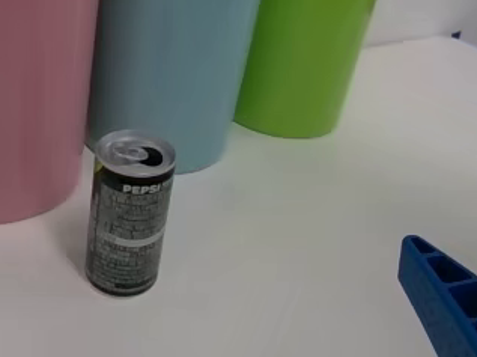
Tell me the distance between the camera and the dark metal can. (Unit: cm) 37.1
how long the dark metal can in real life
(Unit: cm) 11.1
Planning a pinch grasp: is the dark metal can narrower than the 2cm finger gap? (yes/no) No.
